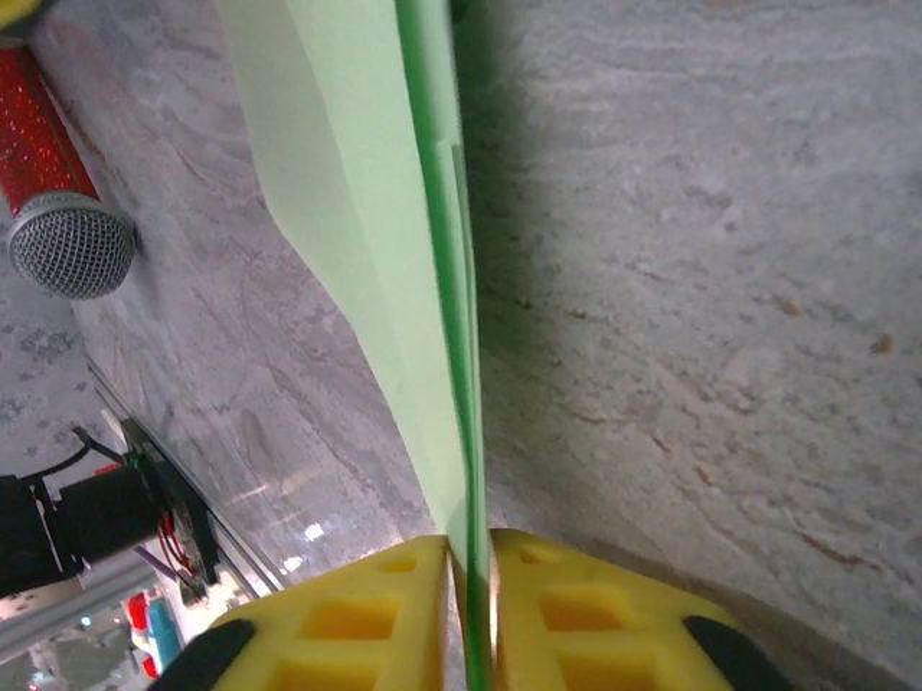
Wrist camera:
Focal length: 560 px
> Is the paper at pixel 343,82 leftward or rightward of the gripper?
Easy: left.
> Tell me how much farther the gripper must advance to line up with the paper at pixel 343,82.
Around 48 millimetres forward.
